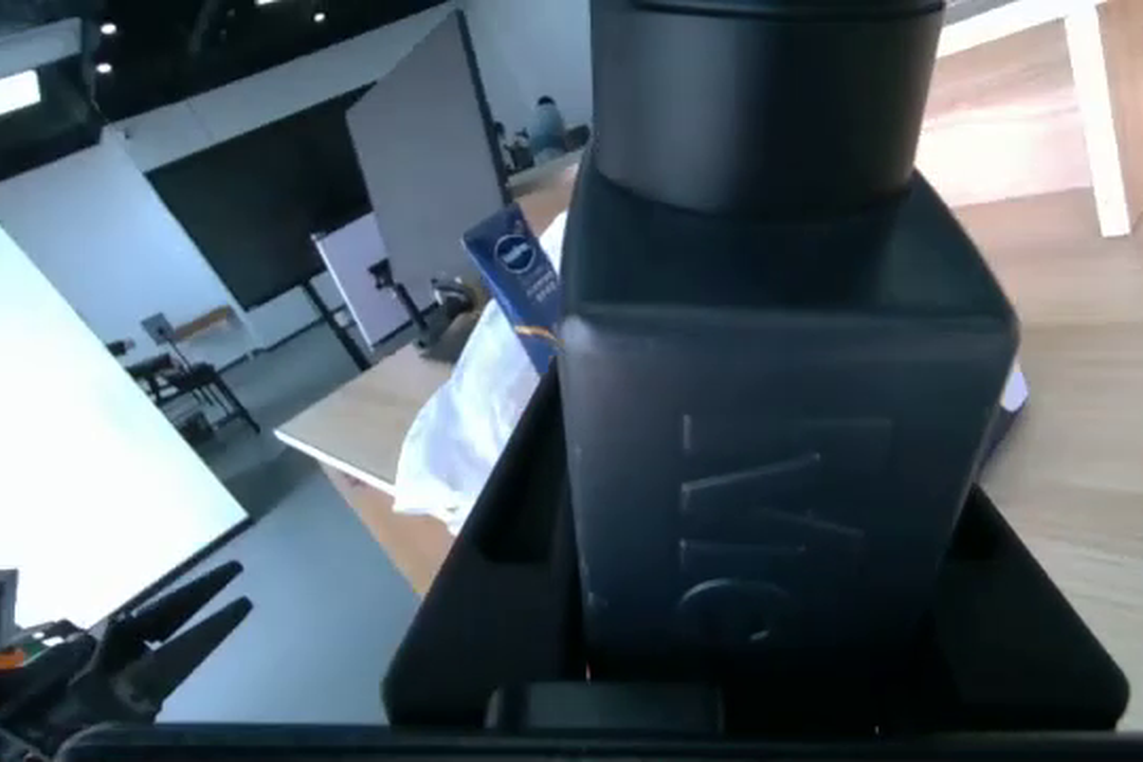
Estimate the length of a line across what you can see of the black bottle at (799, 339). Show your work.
Actual size ≈ 3.6 cm
Opposite edges: (561, 339), (1017, 339)
Apparent size = 1017 - 561 = 456 px
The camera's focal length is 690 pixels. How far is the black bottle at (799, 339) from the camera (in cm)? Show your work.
Depth = focal length × actual size / apparent size = 690 × 3.6 / 456 = 5.4 cm
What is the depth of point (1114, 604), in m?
0.257
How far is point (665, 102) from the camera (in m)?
0.060
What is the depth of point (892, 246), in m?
0.061
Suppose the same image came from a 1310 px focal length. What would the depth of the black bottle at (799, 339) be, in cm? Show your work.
Depth = focal length × actual size / apparent size = 1310 × 3.6 / 456 = 10.3 cm
